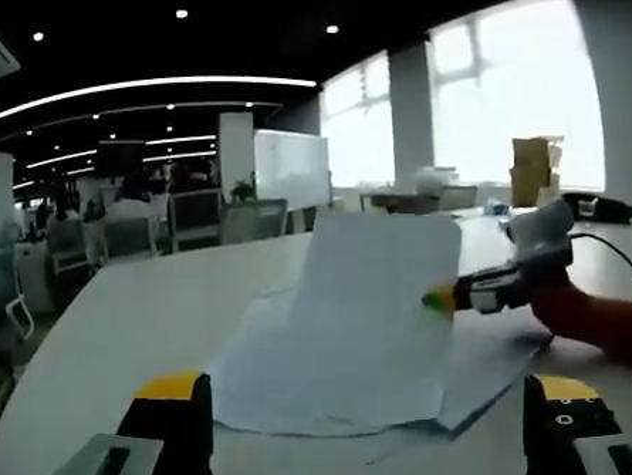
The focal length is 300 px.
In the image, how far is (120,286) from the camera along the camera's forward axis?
650 millimetres

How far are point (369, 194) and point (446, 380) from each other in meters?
3.29

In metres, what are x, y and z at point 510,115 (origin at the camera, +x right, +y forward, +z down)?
(1.670, 2.071, -1.095)

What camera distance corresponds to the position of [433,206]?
101.27 inches

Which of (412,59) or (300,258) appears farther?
(412,59)

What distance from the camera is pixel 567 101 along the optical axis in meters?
1.56

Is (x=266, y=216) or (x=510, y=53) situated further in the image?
(x=510, y=53)

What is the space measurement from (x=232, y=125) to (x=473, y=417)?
6.16 m

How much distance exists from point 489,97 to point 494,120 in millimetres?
235

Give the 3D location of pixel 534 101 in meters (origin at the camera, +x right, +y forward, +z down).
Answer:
(1.783, 1.825, -1.171)

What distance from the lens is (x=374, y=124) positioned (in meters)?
3.72

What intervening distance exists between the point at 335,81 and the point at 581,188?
3.87 m

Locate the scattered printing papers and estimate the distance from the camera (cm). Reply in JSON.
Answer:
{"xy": [307, 381], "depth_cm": 28.4}

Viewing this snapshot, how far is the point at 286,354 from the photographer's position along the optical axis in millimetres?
343

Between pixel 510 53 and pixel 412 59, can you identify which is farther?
pixel 412 59

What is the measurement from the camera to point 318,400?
254mm

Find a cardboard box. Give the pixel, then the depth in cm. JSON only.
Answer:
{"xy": [534, 168], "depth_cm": 129.4}

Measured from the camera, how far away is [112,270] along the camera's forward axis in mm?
811

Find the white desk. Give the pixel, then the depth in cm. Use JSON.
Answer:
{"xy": [137, 303], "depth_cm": 53.1}

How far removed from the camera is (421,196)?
8.781 ft
